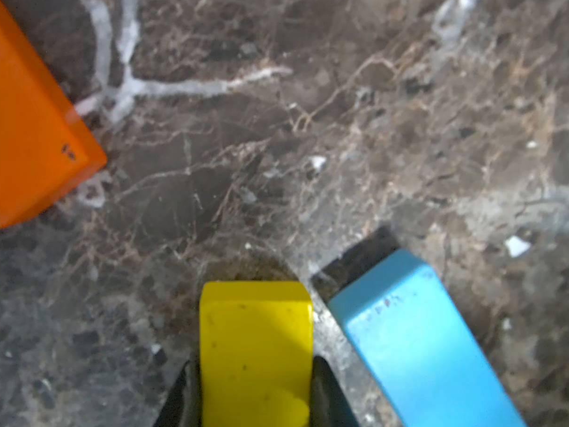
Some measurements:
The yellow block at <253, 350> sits 84 mm from the camera.
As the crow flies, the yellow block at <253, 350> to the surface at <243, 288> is 15 mm.
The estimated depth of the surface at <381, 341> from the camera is 90 mm.
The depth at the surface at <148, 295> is 93 mm.
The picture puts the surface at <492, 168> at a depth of 104 mm.
